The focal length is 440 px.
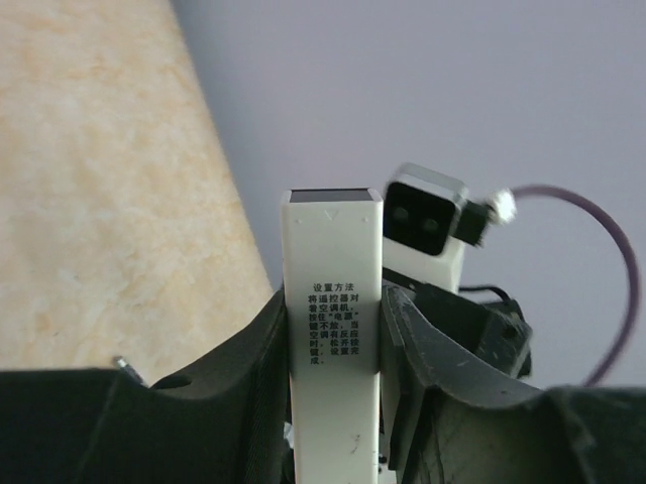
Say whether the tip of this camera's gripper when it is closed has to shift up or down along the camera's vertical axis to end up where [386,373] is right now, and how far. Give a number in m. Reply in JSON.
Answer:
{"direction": "down", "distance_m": 0.021}

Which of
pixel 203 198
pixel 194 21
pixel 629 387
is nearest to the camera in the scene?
pixel 629 387

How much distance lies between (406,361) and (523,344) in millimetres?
139

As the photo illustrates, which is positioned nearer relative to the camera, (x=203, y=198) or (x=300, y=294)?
(x=300, y=294)

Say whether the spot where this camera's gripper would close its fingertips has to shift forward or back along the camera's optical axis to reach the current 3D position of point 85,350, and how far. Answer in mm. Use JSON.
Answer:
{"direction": "forward", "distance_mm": 283}

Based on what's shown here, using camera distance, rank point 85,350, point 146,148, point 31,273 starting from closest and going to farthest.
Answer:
1. point 31,273
2. point 85,350
3. point 146,148

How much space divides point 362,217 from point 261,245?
0.708 m

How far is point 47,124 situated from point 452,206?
0.432 m

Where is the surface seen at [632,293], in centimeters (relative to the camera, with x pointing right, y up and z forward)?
(51.7, -8.7, 70.1)

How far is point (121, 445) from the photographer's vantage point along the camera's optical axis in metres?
0.036

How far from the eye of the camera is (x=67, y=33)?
1.676ft

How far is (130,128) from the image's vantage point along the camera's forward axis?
56.8 cm

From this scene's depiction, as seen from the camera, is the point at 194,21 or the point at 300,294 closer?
the point at 300,294

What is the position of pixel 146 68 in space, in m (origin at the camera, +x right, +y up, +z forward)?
(-0.253, 0.250, 0.633)

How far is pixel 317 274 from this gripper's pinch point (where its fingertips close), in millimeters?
26

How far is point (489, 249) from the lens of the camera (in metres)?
0.750

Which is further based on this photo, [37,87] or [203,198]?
[203,198]

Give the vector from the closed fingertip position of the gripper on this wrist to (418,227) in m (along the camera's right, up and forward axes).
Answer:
(0.047, 0.027, 0.093)

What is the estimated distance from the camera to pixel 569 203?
0.694 meters

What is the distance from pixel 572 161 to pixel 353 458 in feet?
2.253

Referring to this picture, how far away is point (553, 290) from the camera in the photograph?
73.7 cm

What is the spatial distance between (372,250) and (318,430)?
6.5 cm

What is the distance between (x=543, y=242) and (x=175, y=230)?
23.11 inches

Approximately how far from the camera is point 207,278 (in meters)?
0.641

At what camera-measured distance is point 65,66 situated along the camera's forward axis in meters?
0.497

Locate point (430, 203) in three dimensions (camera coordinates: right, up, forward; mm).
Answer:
(58, 21, 232)

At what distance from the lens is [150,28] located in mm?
665
